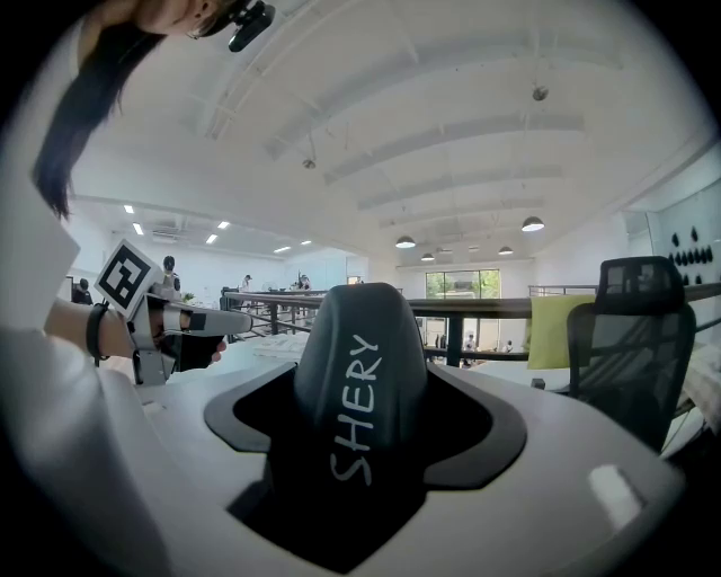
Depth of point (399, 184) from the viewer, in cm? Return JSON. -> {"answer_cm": 382.1}
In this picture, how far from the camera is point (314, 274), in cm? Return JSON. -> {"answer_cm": 616.5}
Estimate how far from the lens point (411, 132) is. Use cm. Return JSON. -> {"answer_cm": 234.6}
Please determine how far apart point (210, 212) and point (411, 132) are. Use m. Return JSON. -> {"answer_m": 3.731}
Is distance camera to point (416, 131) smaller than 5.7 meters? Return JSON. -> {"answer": true}
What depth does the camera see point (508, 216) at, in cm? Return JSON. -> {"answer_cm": 395.1}
